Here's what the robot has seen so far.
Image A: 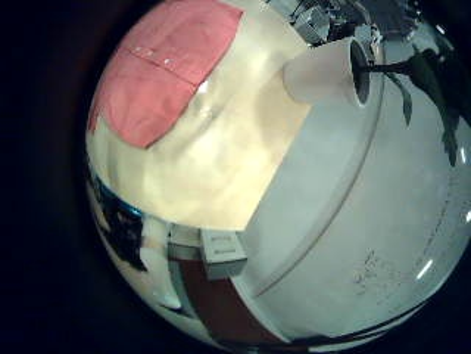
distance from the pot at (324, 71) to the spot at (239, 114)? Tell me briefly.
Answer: Roughly 22.9 cm in a straight line.
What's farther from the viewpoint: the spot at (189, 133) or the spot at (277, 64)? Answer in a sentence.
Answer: The spot at (277, 64) is farther.
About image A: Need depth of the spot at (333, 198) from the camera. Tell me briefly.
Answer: 62.7 cm from the camera.
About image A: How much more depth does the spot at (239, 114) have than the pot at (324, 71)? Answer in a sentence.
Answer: Depth difference is 7.5 cm.
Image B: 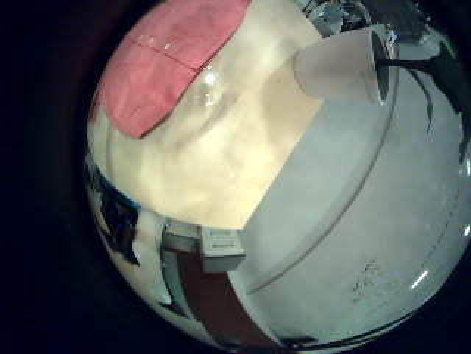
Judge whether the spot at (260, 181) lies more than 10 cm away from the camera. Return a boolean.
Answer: true
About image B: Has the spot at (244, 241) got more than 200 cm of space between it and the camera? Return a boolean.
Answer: false
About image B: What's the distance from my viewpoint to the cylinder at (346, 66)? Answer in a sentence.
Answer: The cylinder at (346, 66) sits about 15.0 cm away.
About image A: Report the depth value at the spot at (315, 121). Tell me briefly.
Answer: Maybe 91.2 cm.
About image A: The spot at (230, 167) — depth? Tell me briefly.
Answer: Close to 29.7 cm.
